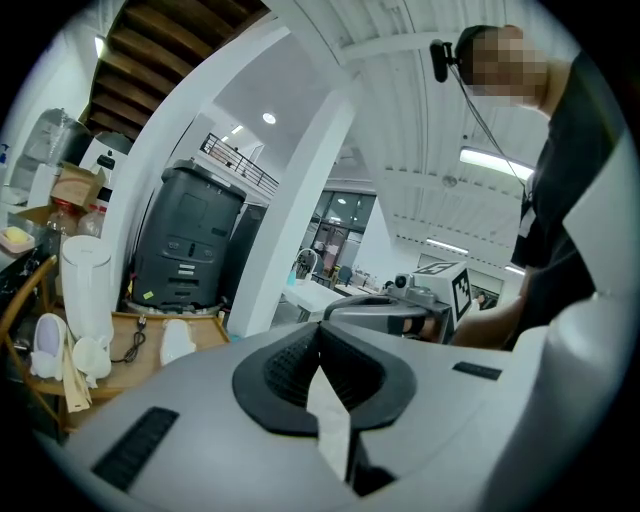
* **distance from camera to pixel (272, 124):** 4.356 metres.
* **camera-to-pixel (436, 340) distance:** 0.132 metres.
* **pixel (455, 221) depth from viewpoint:** 2.778 metres.
* **which farther pixel (221, 172) or pixel (279, 199):** Pixel (221, 172).
* **pixel (358, 321) distance to camera:** 0.121 metres.
* **distance from pixel (358, 321) to pixel (436, 340):** 0.110 metres.
* **depth at pixel (194, 342):** 0.378 metres.
